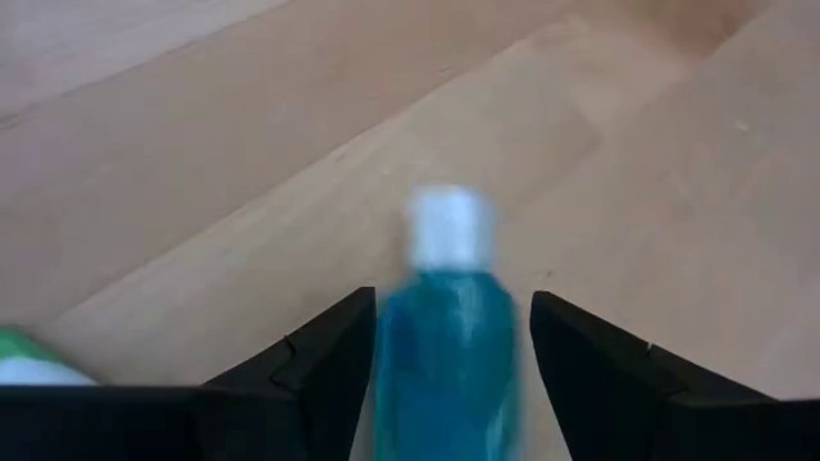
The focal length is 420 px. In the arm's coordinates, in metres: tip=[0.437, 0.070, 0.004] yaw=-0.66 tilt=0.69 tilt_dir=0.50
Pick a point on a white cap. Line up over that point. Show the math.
White cap: pixel (450, 231)
Where the gripper would land: (452, 306)
Gap right in the image ≈ 0.000 m
Gap up in the image ≈ 0.020 m
Image right, in the arm's axes = (cos(yaw), sin(yaw)) = (cos(-0.66), sin(-0.66)) = (0.790, -0.613)
Image up, in the arm's axes = (-sin(yaw), cos(yaw)) = (0.613, 0.790)
Move = gap right × image right + gap up × image up = 0.000 × (0.790, -0.613) + 0.020 × (0.613, 0.790) = (0.012, 0.016) m
Goal = tip + move = (0.437, 0.070) + (0.012, 0.016) = (0.449, 0.086) m
Distance to move = √(0.012² + 0.016²) = 0.02000 m
Lined up already (within 0.02 m)? 0.02000 ≥ 0.02, so no
